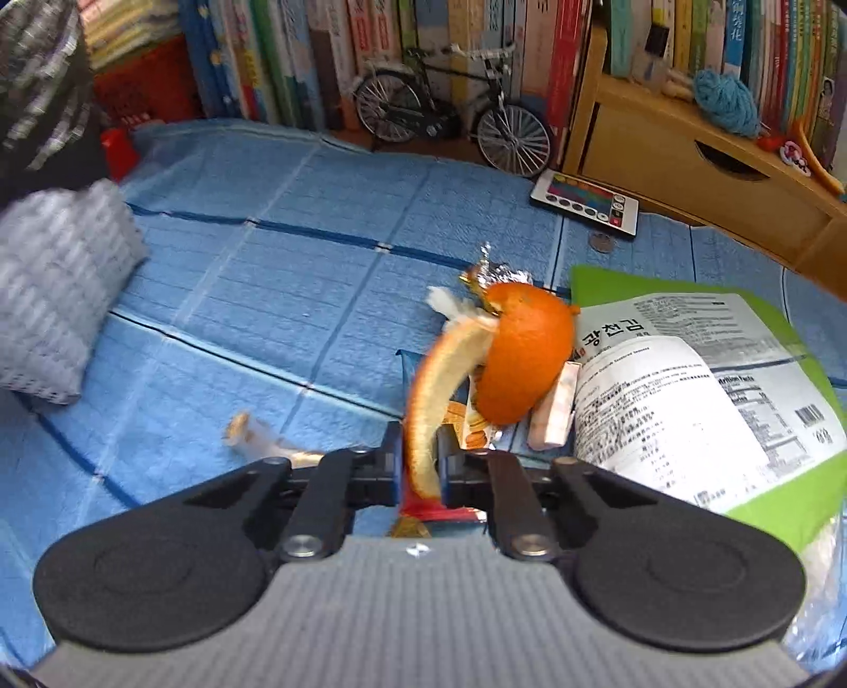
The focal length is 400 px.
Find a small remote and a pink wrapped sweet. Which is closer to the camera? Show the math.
Small remote: at (585, 204), depth ~ 26.5 cm
Pink wrapped sweet: at (553, 412), depth ~ 17.0 cm
Depths: 17.0 < 26.5
Answer: pink wrapped sweet
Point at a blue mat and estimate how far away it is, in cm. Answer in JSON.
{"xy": [263, 296], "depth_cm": 23.6}
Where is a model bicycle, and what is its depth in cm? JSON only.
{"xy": [456, 117], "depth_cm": 28.6}
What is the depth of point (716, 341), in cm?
16.3
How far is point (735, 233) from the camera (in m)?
0.249
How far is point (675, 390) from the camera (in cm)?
13.9
